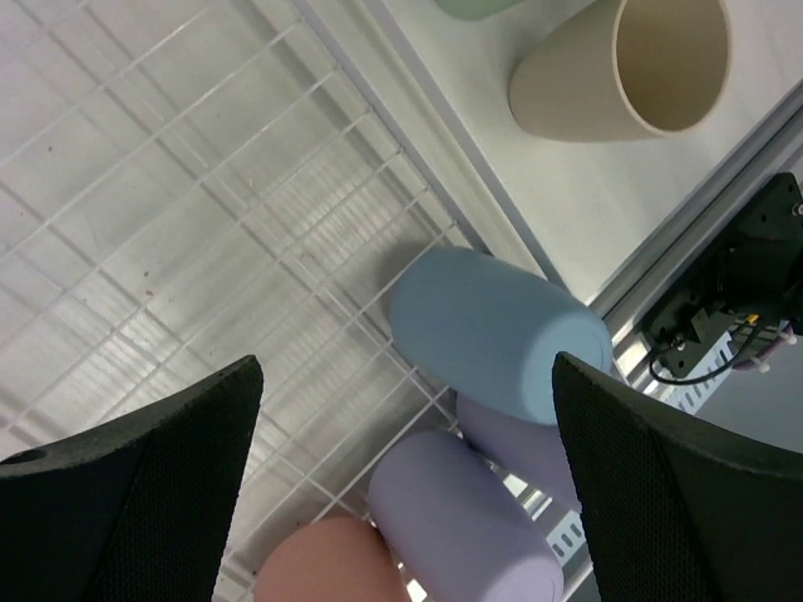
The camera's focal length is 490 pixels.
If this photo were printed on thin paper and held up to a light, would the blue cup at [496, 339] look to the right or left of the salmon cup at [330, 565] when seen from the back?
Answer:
left
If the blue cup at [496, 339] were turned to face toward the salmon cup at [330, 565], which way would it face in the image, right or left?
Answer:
left
